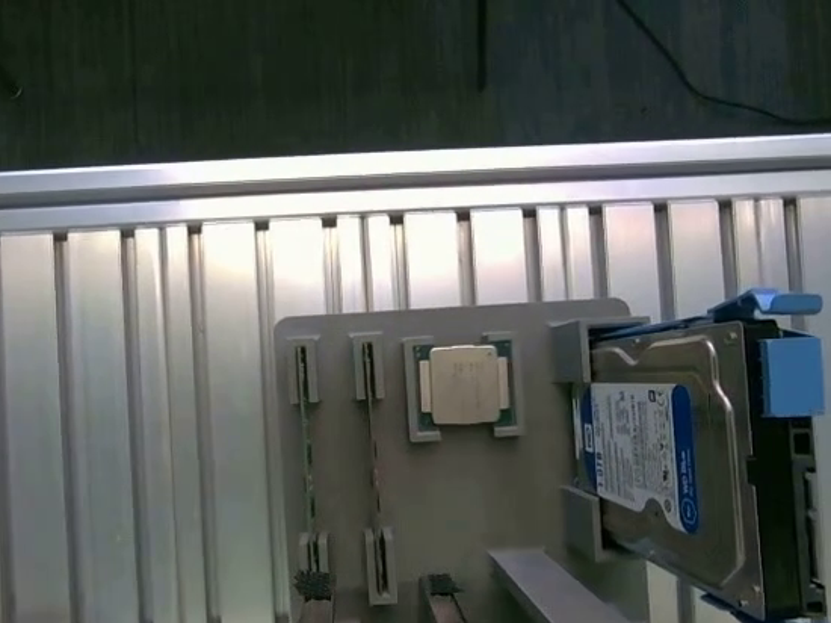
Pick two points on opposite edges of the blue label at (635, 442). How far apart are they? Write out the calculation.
Physical size ≈ 5.7 cm
Edge pixels: (631, 385), (640, 510)
Size in pixels = √((640 − 631)² + (510 − 385)²) = 125 px
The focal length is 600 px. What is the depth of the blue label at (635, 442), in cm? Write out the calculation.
Distance from the camera = focal length × physical size ÷ size in pixels = 600 × 5.7 ÷ 125 = 27.4 cm
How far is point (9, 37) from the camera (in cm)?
121.9
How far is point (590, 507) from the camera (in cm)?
31.1
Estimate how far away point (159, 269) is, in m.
0.351
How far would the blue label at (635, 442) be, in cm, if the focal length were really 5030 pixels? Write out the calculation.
Distance from the camera = focal length × physical size ÷ size in pixels = 5030 × 5.7 ÷ 125 = 229.4 cm
